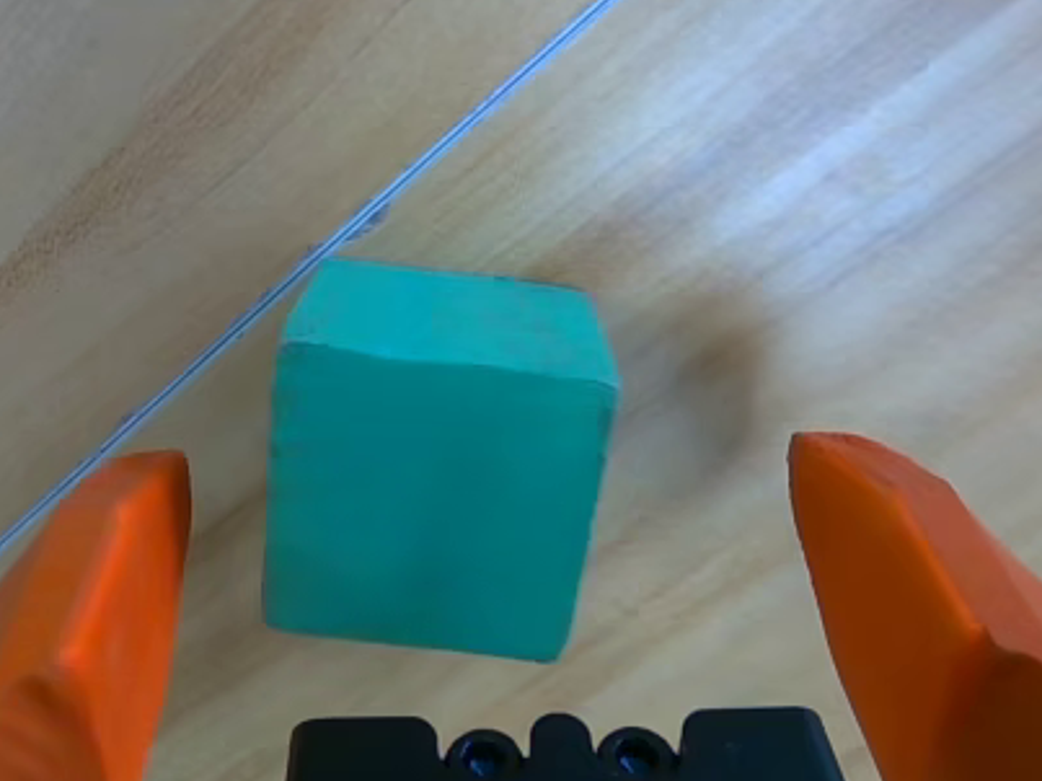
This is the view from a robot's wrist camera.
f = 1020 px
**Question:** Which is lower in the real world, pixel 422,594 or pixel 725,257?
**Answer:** It's pixel 725,257.

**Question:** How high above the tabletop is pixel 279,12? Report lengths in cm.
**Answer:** It's 0.0cm up.

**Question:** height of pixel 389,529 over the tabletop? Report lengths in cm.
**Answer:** It's 4.1cm up.

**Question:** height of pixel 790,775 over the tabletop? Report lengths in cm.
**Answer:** It's 9.3cm up.

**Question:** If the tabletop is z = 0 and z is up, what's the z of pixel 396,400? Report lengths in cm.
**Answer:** It's 4.1cm up.

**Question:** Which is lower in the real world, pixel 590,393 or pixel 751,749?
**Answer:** Pixel 590,393 is lower.

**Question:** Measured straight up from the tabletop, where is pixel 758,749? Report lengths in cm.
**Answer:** It's 9.1cm up.

